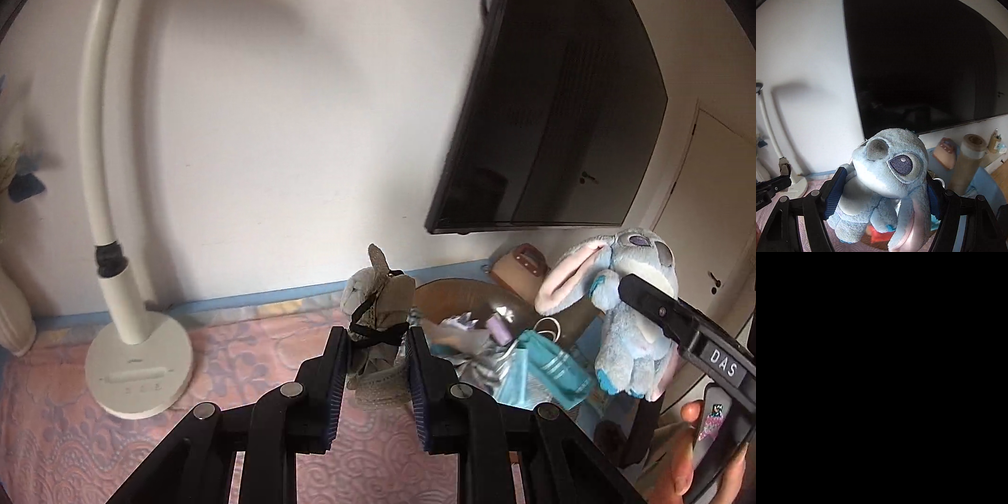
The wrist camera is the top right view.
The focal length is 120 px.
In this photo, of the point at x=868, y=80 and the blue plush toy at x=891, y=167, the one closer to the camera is the blue plush toy at x=891, y=167.
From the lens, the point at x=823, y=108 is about 0.383 m away.
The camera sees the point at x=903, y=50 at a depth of 0.267 m.
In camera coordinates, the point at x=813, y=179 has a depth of 0.424 m.
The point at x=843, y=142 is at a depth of 0.450 m.
